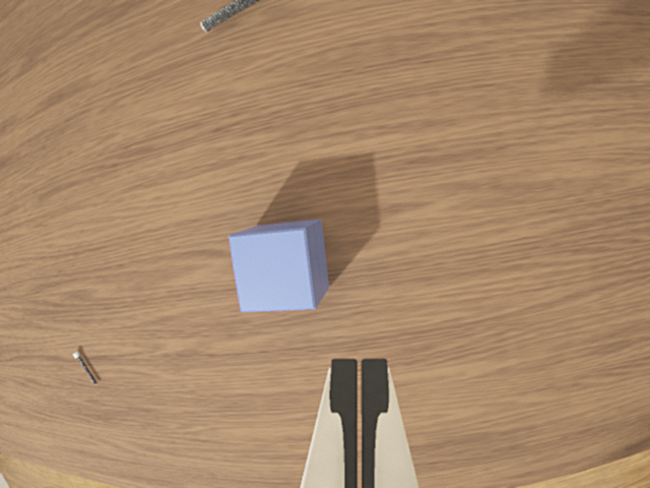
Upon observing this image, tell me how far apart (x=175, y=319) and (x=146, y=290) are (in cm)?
2.6

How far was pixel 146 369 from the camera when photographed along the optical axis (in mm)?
240

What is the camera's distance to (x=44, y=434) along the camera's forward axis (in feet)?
0.937

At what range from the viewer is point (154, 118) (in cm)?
21.0

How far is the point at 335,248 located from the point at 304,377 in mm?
78

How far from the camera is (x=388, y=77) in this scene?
0.183 metres

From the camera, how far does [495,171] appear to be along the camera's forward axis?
0.181 meters

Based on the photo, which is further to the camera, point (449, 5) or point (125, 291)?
point (125, 291)

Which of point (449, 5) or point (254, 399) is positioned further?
point (254, 399)

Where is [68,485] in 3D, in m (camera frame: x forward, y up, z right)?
(1.339, -1.104, -1.218)

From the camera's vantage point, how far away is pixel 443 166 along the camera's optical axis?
0.186m

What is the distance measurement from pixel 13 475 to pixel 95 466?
2.245 metres

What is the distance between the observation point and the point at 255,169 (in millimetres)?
204

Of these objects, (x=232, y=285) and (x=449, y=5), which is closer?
(x=449, y=5)

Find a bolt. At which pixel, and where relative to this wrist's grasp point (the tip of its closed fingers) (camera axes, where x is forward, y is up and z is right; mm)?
(84, 366), offset (150, -55, -188)

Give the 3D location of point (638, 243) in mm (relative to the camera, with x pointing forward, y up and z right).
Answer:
(170, 0, 172)

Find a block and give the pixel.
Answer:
(279,266)

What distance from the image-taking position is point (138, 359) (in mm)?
240

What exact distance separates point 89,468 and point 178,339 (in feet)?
0.648
